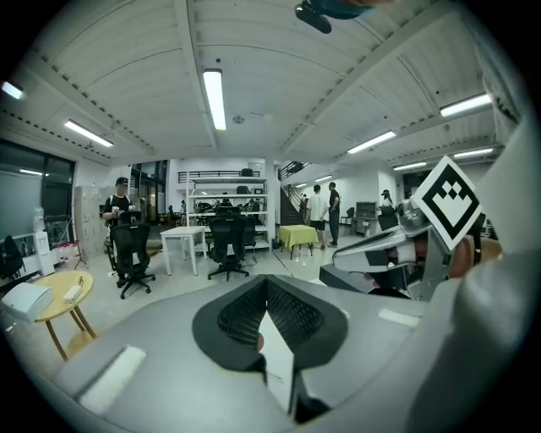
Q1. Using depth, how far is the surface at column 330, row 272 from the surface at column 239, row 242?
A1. ~1.52 meters.

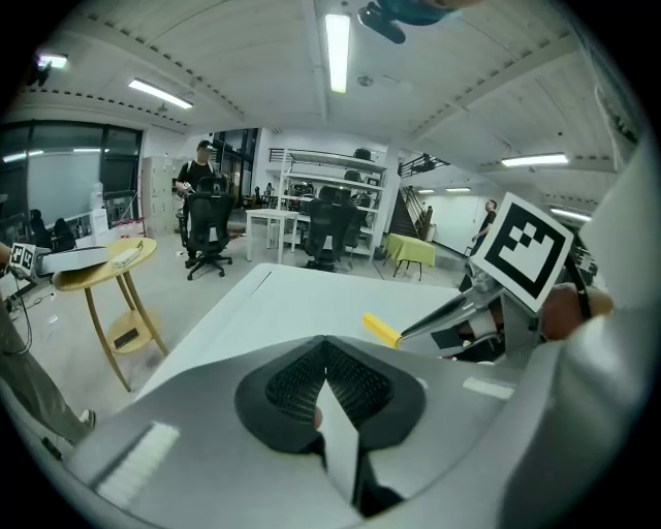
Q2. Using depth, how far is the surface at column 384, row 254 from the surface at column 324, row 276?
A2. ~3.03 meters.

